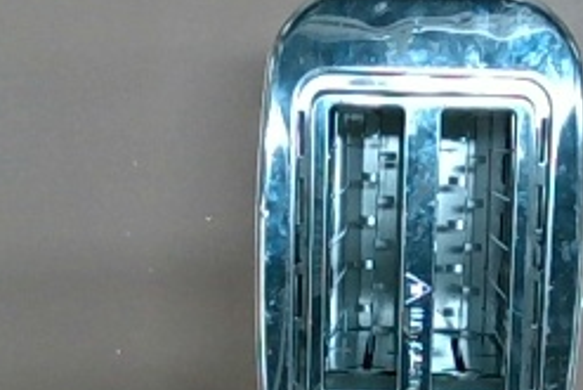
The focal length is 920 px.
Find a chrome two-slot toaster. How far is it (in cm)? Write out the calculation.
Pixel: (426, 275)
Endpoints: (258, 251), (581, 251)
Apparent size = 581 - 258 = 323 px
Physical size ≈ 15.4 cm
Depth = focal length × physical size / apparent size = 920 × 15.4 / 323 = 43.9 cm
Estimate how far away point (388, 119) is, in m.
0.505
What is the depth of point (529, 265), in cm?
44.0
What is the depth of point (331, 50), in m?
0.421
